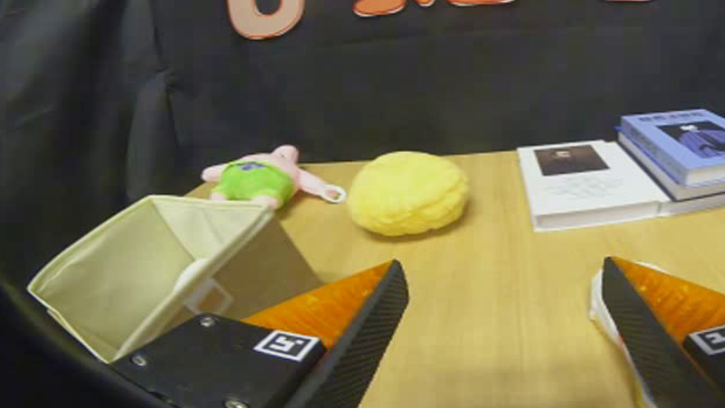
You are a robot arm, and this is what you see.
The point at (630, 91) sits 635 millimeters from the camera.
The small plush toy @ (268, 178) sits 591 millimeters from the camera.
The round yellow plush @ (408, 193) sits 445 millimeters from the camera.
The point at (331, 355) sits 93 millimeters from the camera.
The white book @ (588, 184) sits 451 millimeters from the camera.
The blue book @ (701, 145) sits 338 millimeters from the camera.
